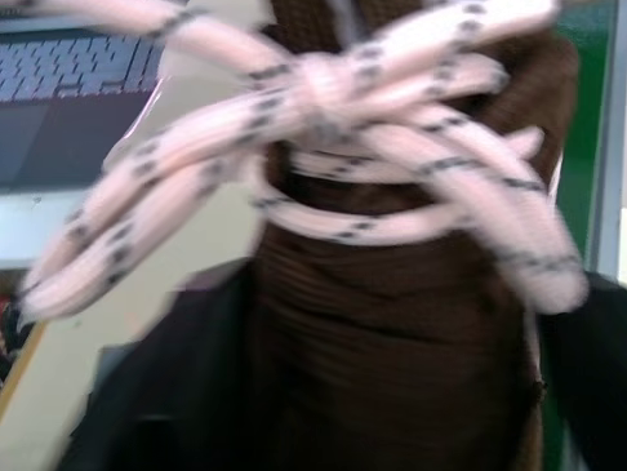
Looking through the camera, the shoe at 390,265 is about 0.080 m away.
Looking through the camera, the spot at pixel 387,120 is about 0.068 m away.
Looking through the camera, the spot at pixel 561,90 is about 0.074 m away.
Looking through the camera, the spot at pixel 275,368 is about 0.091 m away.
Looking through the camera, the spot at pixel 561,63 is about 0.073 m away.
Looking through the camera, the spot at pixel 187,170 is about 0.067 m away.
